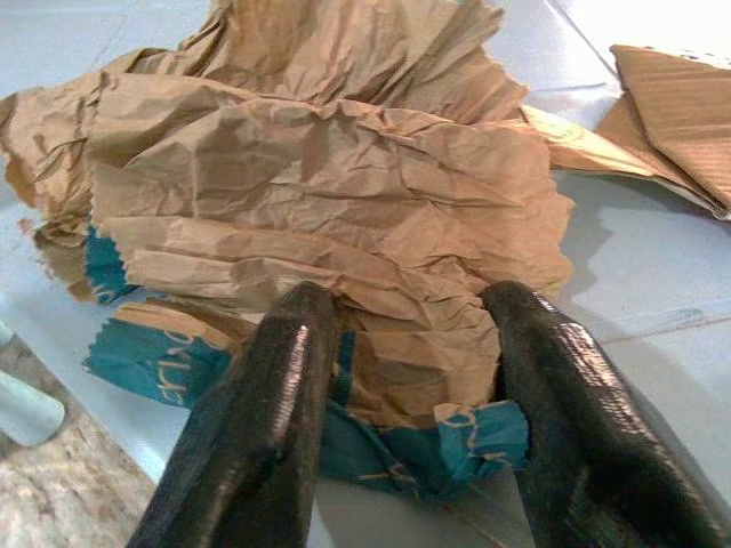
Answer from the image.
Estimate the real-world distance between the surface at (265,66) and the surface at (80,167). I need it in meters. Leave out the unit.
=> 0.056
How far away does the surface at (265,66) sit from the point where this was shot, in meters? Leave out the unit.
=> 0.128
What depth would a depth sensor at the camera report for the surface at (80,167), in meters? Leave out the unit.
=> 0.120
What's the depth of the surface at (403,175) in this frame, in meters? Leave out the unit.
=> 0.114
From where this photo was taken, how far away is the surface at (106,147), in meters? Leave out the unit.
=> 0.108
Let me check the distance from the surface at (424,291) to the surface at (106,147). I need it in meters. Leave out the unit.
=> 0.081
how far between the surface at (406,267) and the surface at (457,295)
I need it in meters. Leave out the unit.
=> 0.014
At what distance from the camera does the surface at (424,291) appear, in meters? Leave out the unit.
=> 0.106
